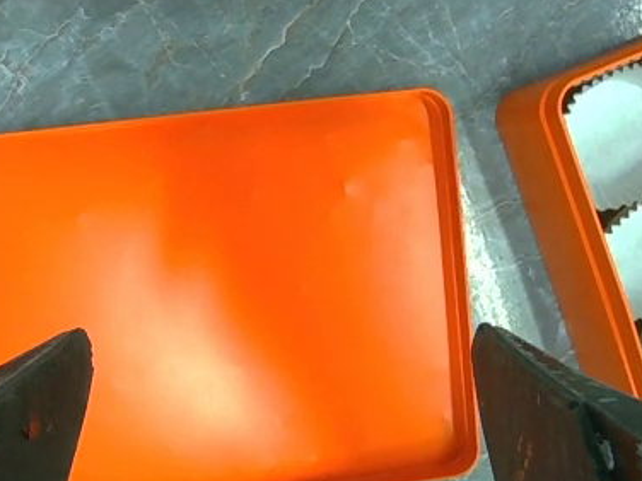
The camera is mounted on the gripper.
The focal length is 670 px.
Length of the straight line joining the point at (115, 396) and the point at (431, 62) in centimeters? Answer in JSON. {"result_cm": 23.3}
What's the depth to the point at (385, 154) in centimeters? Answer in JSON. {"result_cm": 34.1}
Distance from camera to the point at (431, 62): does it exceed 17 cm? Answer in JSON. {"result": true}
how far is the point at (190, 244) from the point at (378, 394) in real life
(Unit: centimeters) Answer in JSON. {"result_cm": 12.6}
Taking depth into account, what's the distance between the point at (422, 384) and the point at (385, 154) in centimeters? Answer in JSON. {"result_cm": 12.3}
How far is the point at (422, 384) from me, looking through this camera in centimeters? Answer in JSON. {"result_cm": 35.6}
